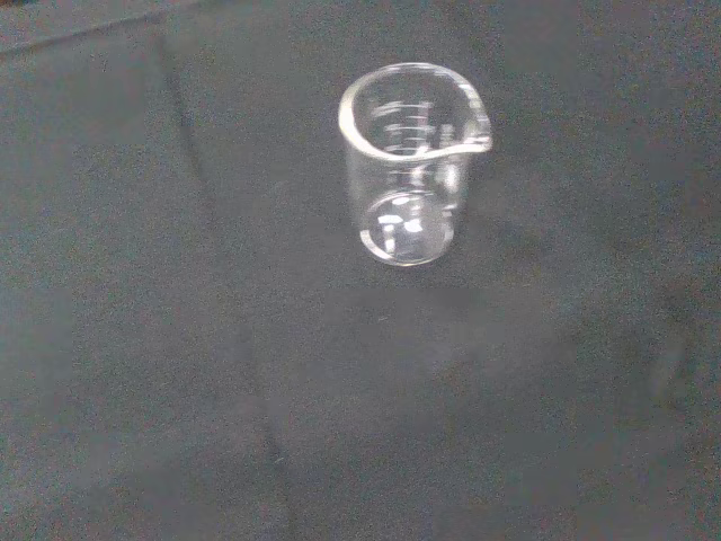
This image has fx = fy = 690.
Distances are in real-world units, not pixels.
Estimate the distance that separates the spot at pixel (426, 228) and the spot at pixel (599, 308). 11.7 cm
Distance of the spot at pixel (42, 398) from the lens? 41.0 cm
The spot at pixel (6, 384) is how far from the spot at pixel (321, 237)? 21.2 cm
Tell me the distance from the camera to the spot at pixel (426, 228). 42.5 cm
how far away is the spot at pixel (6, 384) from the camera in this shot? 41.6 cm
